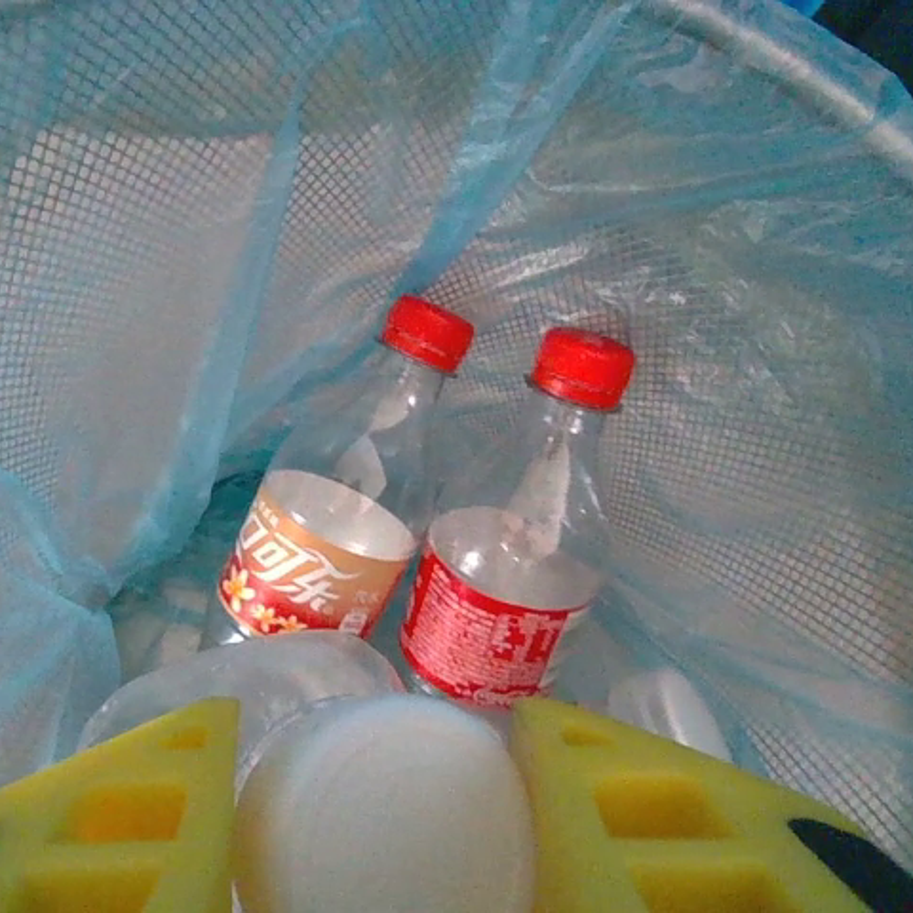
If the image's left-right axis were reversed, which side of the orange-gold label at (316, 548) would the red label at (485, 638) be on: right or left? Left
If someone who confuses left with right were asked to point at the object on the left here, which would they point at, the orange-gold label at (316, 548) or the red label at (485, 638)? The red label
